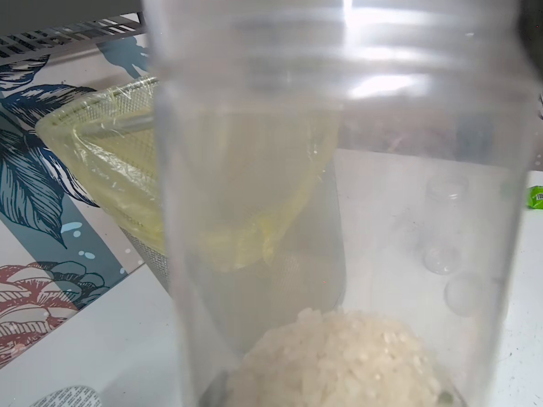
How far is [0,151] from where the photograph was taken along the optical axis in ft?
1.691

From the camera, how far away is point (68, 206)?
1.887 ft

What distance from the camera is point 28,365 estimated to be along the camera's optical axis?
19.35 inches

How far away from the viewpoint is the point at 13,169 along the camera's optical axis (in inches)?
20.74

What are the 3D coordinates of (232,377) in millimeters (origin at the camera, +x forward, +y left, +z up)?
(73, 8, -37)

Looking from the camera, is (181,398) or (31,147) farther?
(31,147)

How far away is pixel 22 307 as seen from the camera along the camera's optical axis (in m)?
0.552

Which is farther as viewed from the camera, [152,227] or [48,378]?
[48,378]

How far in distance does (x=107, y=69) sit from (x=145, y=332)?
41.0cm

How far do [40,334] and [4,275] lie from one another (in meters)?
0.105

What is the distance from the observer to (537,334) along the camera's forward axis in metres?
0.280

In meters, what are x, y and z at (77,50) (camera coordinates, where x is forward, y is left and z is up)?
(0.554, 0.297, 0.225)

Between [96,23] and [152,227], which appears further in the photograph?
[96,23]

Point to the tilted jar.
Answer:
(342, 179)

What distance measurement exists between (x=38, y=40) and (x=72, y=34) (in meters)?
0.034

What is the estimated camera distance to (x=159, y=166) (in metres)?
0.235

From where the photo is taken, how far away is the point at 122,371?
0.427 meters

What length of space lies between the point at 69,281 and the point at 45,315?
0.056 m
